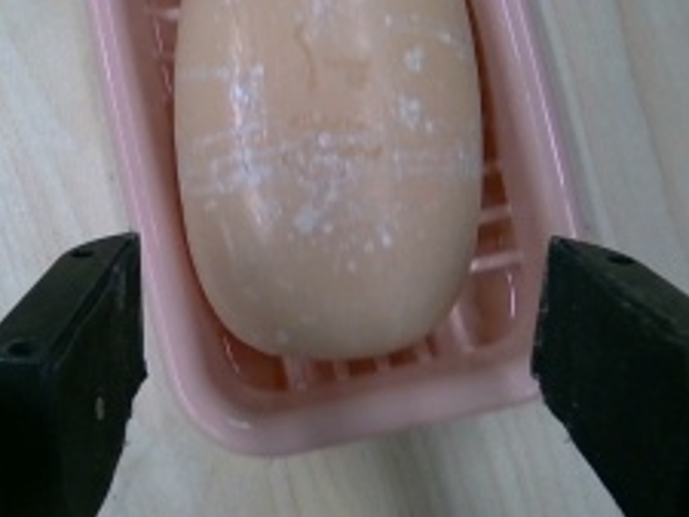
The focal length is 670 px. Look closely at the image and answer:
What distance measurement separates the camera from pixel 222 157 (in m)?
0.119

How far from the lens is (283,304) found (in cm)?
12.2

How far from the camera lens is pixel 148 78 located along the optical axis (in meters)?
0.129

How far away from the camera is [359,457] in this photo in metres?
0.163

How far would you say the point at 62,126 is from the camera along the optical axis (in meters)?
0.158

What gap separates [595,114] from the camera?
16.6cm

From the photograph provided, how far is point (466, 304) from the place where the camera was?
0.146 m

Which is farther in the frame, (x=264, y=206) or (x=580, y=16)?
(x=580, y=16)

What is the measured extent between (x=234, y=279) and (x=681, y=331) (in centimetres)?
7.4

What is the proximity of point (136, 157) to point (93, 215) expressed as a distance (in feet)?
0.128

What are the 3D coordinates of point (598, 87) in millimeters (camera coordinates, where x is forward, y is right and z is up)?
(166, 61, 42)

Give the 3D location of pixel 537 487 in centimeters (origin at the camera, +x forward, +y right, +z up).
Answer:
(16.6, 4.5, -5.4)

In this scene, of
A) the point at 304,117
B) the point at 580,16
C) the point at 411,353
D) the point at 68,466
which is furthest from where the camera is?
the point at 580,16

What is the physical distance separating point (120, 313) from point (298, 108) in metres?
0.053

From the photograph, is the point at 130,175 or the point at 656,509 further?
the point at 130,175

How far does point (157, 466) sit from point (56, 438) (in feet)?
0.337

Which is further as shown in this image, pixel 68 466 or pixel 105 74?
pixel 105 74

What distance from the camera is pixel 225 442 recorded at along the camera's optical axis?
0.422 ft

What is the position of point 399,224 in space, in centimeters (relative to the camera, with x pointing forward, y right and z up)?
(11.9, 0.9, 0.6)

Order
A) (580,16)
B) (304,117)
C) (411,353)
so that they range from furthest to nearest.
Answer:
(580,16) → (411,353) → (304,117)

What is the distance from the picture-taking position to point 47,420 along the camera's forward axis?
0.063m

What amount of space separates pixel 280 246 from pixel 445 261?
1.19 inches

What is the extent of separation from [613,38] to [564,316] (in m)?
0.102
